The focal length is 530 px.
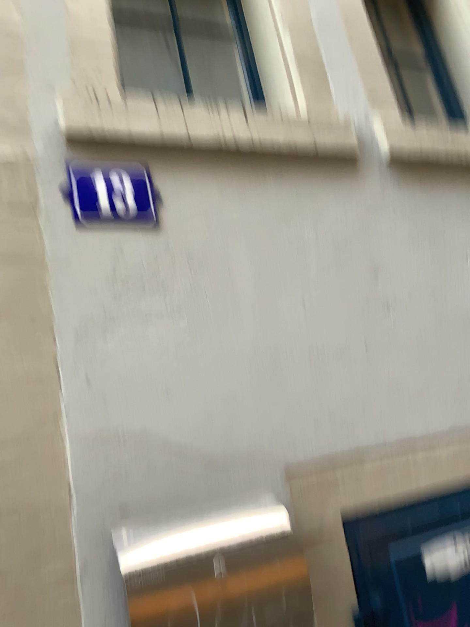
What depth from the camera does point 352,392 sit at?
139 cm

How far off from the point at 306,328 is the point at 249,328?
0.16 metres

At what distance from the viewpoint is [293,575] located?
3.53 ft

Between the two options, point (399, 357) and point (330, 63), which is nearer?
point (399, 357)

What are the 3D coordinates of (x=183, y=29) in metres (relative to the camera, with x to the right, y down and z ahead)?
(-0.18, -0.98, 1.83)

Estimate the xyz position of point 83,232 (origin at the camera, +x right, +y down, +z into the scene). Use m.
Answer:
(-0.36, -0.19, 1.24)

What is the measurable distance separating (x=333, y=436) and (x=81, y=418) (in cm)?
62

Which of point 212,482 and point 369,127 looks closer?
point 212,482

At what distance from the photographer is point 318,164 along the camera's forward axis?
1578 millimetres

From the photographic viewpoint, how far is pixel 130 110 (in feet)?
4.54

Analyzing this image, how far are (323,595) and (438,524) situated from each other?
0.38 m

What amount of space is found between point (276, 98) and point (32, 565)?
1469 millimetres

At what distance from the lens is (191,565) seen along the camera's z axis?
1015 millimetres

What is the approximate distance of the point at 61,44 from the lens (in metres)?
1.38

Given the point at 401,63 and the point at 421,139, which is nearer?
the point at 421,139

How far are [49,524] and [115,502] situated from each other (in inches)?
5.2

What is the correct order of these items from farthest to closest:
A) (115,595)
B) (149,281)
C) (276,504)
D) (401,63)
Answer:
(401,63) → (149,281) → (276,504) → (115,595)

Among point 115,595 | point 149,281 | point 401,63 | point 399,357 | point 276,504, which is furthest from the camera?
point 401,63

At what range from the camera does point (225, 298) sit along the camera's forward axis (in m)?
1.33

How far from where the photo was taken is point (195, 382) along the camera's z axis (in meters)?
1.23

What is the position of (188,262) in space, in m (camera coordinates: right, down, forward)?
(-0.12, -0.12, 1.32)

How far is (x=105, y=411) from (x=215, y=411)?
0.25m

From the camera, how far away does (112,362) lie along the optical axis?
1173 millimetres
